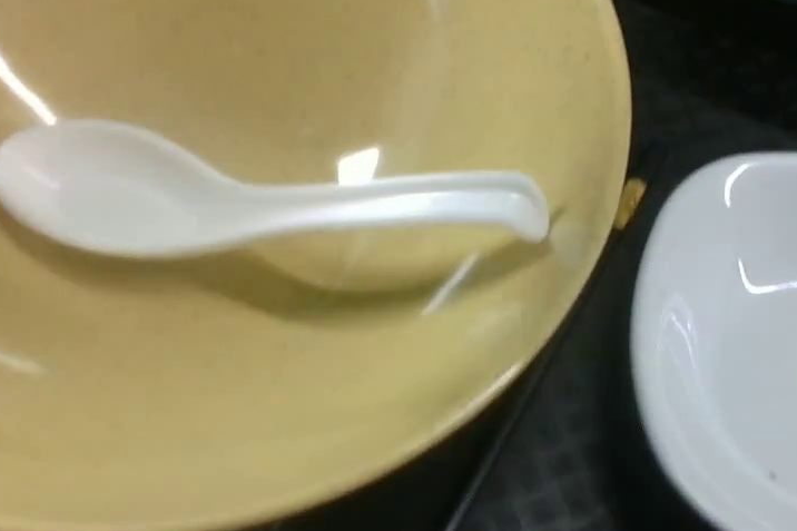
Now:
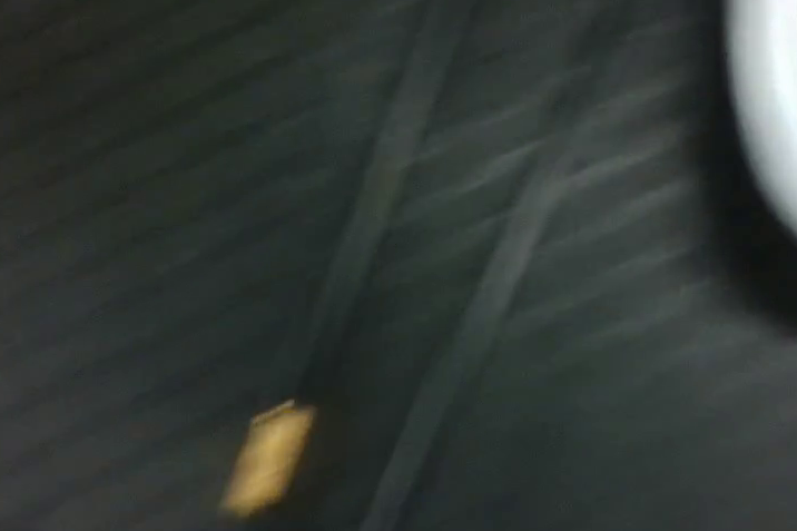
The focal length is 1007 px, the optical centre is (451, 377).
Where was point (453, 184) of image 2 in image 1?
hidden
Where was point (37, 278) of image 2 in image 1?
hidden
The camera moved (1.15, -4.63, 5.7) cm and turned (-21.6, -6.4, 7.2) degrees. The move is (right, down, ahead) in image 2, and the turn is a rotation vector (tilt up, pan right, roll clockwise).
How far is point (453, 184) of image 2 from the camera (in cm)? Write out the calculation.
Match in image 1: hidden, so can't triangulate
Depth ≈ 22.3 cm
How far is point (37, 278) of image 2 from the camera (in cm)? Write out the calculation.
Match in image 1: hidden, so can't triangulate
Depth ≈ 23.1 cm
